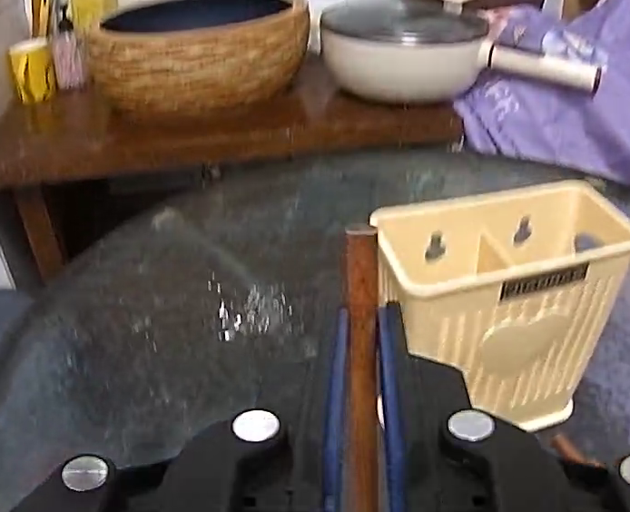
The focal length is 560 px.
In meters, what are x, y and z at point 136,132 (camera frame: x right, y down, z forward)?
(-0.279, -0.184, 0.817)

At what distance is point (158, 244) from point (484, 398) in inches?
14.89

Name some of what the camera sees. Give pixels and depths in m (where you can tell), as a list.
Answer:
- woven basin (198,54): 0.734 m
- wooden counter (202,136): 0.789 m
- brown wooden chopstick (362,360): 0.123 m
- round glass table (151,343)
- cream plastic utensil holder (504,296): 0.269 m
- white pot (405,50): 0.768 m

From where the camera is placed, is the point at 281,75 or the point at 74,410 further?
the point at 281,75

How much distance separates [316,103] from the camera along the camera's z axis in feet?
2.871

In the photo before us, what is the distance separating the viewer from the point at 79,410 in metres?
0.393

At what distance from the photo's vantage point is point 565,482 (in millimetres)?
66

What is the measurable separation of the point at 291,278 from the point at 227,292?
62 millimetres

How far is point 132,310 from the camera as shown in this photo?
19.26 inches

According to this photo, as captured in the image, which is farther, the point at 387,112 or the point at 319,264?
the point at 387,112

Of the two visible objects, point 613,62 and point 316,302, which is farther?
point 613,62

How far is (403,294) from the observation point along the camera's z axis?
0.264 m

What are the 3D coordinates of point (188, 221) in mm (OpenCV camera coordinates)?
(-141, -37, 611)

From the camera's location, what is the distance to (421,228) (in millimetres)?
320

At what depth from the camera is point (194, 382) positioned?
0.420 metres

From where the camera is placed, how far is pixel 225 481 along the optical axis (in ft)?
0.235

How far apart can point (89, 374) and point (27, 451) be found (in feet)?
0.289

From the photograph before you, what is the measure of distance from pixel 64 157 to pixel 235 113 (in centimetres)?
27.4
